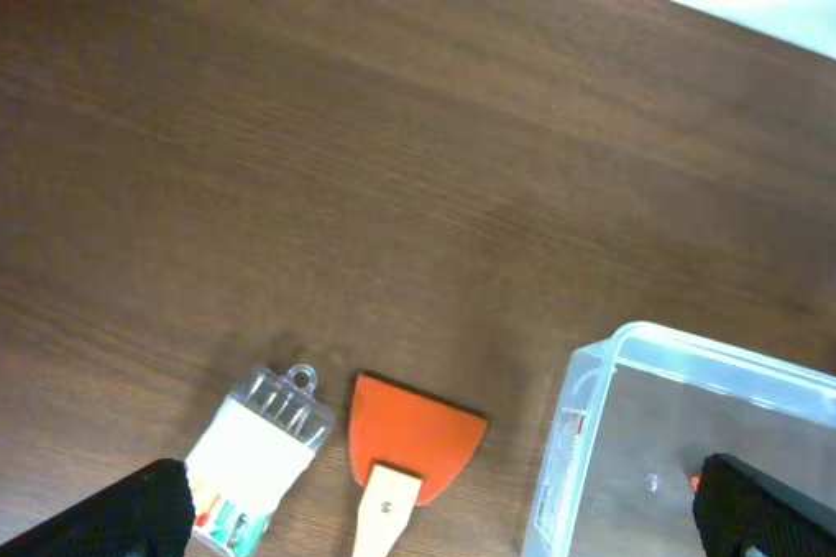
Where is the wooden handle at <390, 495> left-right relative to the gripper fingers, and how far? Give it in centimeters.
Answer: Left: 3.9 centimetres.
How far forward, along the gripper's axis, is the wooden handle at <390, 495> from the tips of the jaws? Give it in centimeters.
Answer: 18.9 centimetres.
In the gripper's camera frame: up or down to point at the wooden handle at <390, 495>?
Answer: Down.
